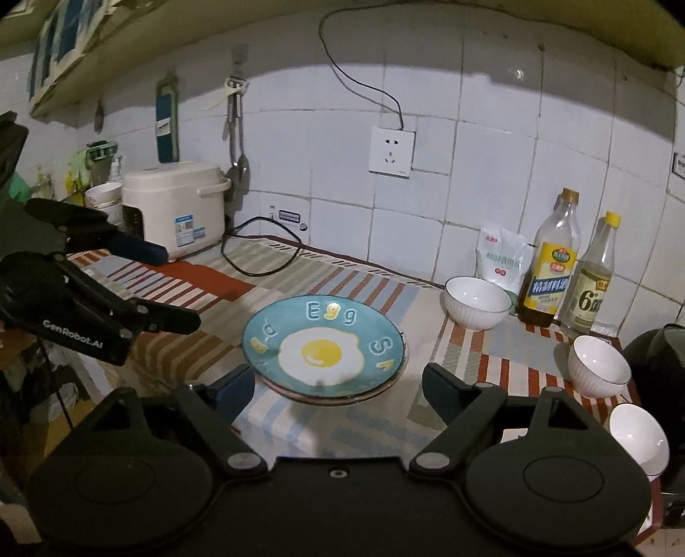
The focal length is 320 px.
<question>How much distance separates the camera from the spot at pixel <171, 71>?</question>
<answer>approximately 70.8 cm</answer>
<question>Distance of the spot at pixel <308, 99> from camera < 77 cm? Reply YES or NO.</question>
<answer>YES</answer>
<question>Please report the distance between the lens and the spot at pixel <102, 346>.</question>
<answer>approximately 12.6 cm</answer>
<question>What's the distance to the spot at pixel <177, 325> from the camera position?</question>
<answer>approximately 18.9 cm</answer>
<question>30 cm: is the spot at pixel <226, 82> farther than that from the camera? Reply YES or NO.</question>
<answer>YES</answer>
